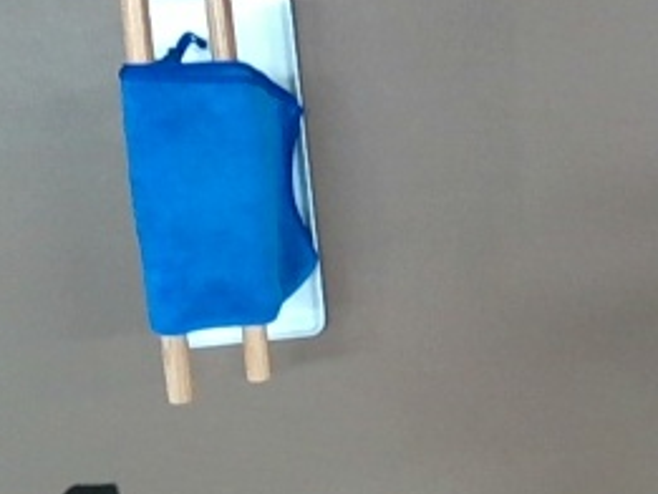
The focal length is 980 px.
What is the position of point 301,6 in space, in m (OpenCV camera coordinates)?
(-0.018, -0.165, 0.668)

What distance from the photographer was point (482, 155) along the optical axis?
67.1 cm

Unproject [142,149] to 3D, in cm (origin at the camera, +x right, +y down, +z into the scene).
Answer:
(-10.1, -5.4, 55.7)

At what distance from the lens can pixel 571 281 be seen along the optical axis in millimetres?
678

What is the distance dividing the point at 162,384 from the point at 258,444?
0.080 metres

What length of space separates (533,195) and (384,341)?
0.147m

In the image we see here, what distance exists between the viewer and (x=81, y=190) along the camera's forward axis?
702mm

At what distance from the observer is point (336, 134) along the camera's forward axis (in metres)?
0.679

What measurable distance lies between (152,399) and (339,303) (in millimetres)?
148

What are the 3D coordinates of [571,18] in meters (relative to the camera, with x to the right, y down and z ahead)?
(0.167, -0.158, 0.651)

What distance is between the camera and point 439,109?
0.670 metres

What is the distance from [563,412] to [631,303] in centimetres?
9.2

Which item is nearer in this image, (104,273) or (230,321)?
(230,321)

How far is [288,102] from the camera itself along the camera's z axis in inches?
25.21

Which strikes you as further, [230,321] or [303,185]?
[303,185]

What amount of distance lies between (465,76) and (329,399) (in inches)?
9.71

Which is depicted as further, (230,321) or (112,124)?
(112,124)

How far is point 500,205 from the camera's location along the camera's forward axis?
67.5 centimetres

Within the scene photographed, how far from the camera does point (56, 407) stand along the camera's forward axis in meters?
0.726

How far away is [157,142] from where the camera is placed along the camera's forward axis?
55.7cm

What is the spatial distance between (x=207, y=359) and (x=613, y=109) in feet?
1.095
